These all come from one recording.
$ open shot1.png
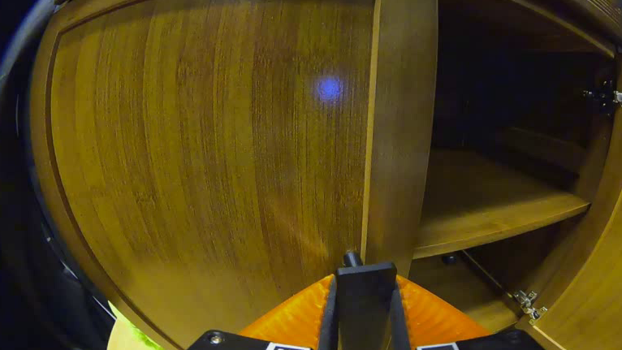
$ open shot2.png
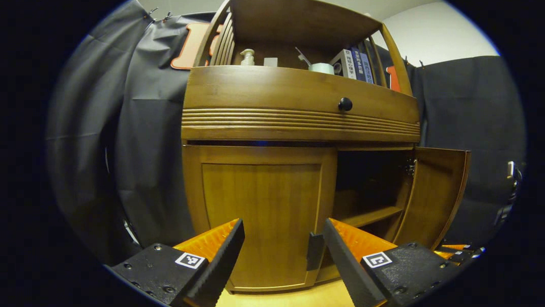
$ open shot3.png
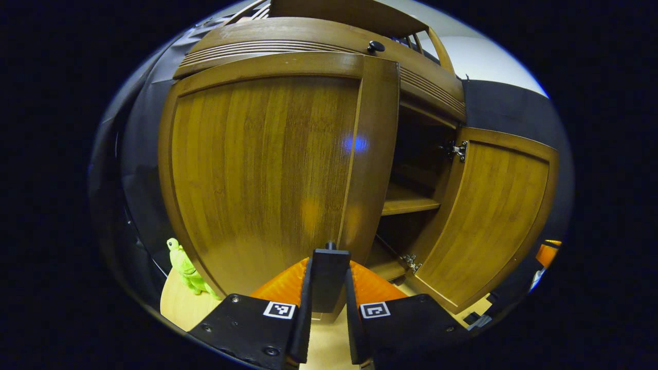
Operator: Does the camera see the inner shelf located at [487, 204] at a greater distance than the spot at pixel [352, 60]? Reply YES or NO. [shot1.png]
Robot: YES
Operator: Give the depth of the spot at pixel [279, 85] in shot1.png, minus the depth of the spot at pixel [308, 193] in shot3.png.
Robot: -0.035 m
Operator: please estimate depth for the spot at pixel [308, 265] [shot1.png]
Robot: Approximately 0.151 m
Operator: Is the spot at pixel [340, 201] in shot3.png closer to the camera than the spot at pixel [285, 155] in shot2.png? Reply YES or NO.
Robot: YES
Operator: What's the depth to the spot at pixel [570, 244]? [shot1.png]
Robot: Approximately 0.191 m
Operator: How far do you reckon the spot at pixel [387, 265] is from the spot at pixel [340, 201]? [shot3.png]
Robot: Approximately 0.415 m
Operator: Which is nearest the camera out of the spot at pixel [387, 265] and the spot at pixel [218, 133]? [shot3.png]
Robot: The spot at pixel [218, 133]
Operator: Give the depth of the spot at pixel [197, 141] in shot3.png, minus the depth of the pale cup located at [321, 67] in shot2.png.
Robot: -0.299 m
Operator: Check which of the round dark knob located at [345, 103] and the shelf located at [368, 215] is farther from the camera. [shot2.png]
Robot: The shelf
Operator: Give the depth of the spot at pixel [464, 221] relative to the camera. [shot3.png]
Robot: Approximately 0.249 m
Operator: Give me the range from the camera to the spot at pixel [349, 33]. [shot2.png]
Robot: Approximately 0.465 m
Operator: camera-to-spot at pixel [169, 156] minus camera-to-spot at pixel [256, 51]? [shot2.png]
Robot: Approximately -0.102 m
